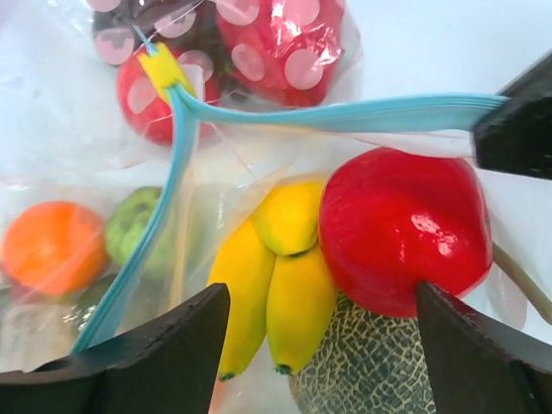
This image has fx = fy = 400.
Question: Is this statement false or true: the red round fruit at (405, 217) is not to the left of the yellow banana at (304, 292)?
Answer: true

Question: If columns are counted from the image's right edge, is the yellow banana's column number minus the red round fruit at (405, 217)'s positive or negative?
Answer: positive

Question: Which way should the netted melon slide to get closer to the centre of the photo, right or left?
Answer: left

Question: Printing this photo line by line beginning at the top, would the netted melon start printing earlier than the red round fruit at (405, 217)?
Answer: no

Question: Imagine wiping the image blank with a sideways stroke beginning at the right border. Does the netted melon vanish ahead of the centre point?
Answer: yes

